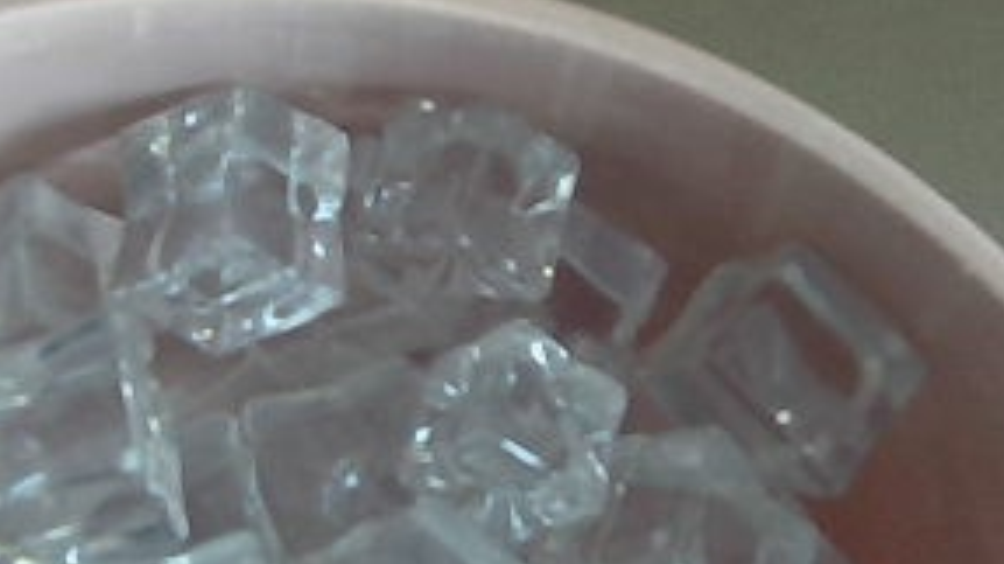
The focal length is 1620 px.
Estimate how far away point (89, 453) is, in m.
0.185
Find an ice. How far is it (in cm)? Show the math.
Position in the image: (774, 355)
Opposite edges: (691, 299), (876, 433)
Size in the image = √((876 - 691)² + (433 - 299)²) = 228 px
Physical size ≈ 2.6 cm
Depth = focal length × physical size / size in the image = 1620 × 2.6 / 228 = 18.5 cm
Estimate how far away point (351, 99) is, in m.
0.188
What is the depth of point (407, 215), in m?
0.191
